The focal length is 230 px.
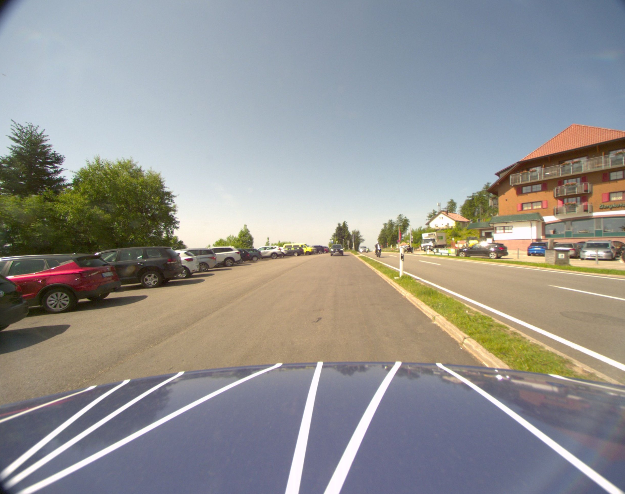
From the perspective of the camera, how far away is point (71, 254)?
1302cm

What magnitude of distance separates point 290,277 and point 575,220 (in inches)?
1843

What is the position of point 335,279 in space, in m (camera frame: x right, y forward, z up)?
(1.08, 10.83, -1.52)

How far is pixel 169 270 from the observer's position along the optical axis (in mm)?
9763

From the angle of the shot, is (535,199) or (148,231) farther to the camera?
(535,199)

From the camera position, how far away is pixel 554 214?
34.9m

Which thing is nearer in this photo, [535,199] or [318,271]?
[318,271]

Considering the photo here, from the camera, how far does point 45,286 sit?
240 inches

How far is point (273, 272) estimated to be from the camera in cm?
1390

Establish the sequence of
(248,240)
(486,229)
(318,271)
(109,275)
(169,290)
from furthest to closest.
(486,229)
(248,240)
(318,271)
(169,290)
(109,275)

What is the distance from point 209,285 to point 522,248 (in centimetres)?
4821

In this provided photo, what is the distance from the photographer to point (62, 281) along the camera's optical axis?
20.3 ft

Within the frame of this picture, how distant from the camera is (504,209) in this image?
133ft

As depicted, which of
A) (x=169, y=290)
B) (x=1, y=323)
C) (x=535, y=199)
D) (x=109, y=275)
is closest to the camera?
(x=1, y=323)

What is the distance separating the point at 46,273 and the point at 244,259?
53.0ft

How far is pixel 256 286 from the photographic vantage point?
30.6ft

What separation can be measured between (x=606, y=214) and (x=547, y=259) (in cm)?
3461

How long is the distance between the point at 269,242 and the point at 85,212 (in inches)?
1291

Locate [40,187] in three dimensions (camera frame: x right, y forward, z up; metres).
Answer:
(-16.38, 14.54, 3.56)

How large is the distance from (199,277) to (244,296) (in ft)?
23.1

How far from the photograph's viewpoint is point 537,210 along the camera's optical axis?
3690cm

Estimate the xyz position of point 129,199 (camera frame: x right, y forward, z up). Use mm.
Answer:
(-15118, 19719, 3891)
